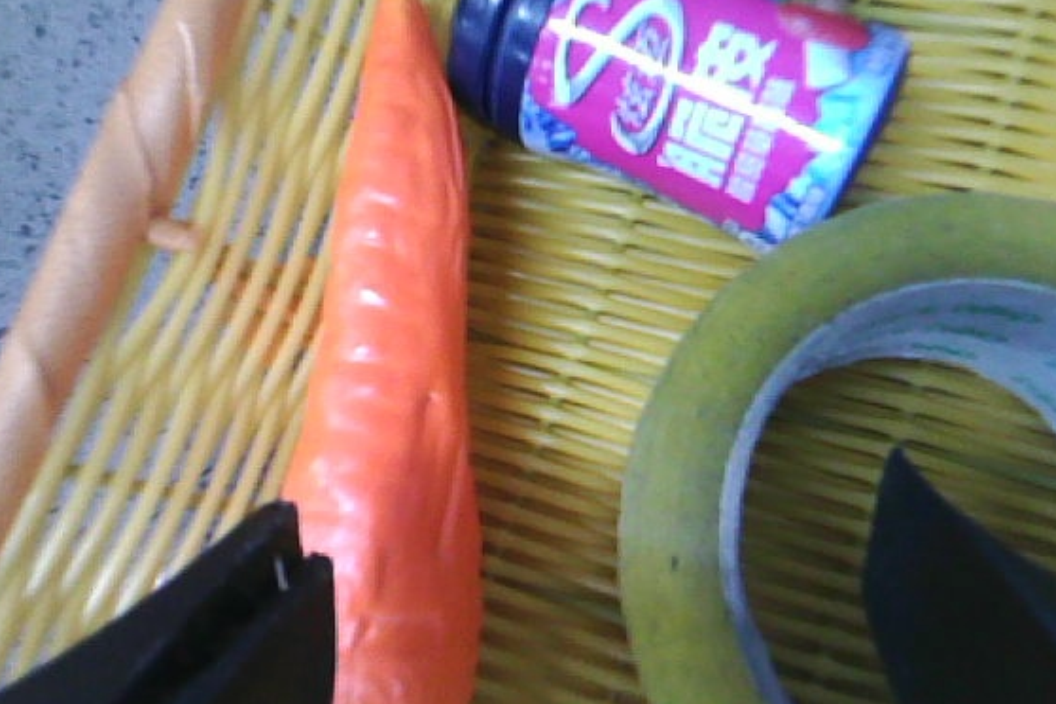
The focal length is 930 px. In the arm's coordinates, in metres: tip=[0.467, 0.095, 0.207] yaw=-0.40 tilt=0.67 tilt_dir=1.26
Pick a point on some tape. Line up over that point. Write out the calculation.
Tape: at (1049, 299)
Going straight down, the gripper lands at: (609, 569)
Offset right in the image ≈ 0.071 m
Offset up in the image ≈ 0.041 m
Image right, in the arm's axes = (cos(yaw), sin(yaw)) = (cos(-0.40), sin(-0.40)) = (0.921, -0.389)
Image up, in the arm's axes = (-sin(yaw), cos(yaw)) = (0.389, 0.921)
Move = offset right × image right + offset up × image up = 0.071 × (0.921, -0.389) + 0.041 × (0.389, 0.921) = (0.081, 0.010) m
Goal = tip + move = (0.467, 0.095) + (0.081, 0.010) = (0.548, 0.105) m
Distance to move = √(0.081² + 0.010²) = 0.082 m
Already lined up (within 0.02 m)? 0.082 ≥ 0.02, so no
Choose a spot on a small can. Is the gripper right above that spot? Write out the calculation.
Small can: at (608, 46)
Going straight down, the gripper lands at: (609, 569)
Offset right in the image ≈ 0.002 m
Offset up in the image ≈ 0.093 m
Image right, in the arm's axes = (cos(yaw), sin(yaw)) = (cos(-0.40), sin(-0.40)) = (0.921, -0.389)
Image up, in the arm's axes = (-sin(yaw), cos(yaw)) = (0.389, 0.921)
Move = offset right × image right + offset up × image up = 0.002 × (0.921, -0.389) + 0.093 × (0.389, 0.921) = (0.038, 0.085) m
Goal = tip + move = (0.467, 0.095) + (0.038, 0.085) = (0.505, 0.180) m
Distance to move = √(0.038² + 0.085²) = 0.093 m
Lined up (within 0.02 m)? 0.093 ≥ 0.02, so no
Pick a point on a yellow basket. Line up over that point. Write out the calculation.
Yellow basket: at (137, 419)
Going straight down, the gripper lands at: (609, 569)
Offset right in the image ≈ -0.081 m
Offset up in the image ≈ 0.027 m
Image right, in the arm's axes = (cos(yaw), sin(yaw)) = (cos(-0.40), sin(-0.40)) = (0.921, -0.389)
Image up, in the arm's axes = (-sin(yaw), cos(yaw)) = (0.389, 0.921)
Move = offset right × image right + offset up × image up = -0.081 × (0.921, -0.389) + 0.027 × (0.389, 0.921) = (-0.064, 0.056) m
Goal = tip + move = (0.467, 0.095) + (-0.064, 0.056) = (0.403, 0.151) m
Distance to move = √((-0.064)² + 0.056²) = 0.085 m
Already lined up (within 0.02 m)? 0.085 ≥ 0.02, so no
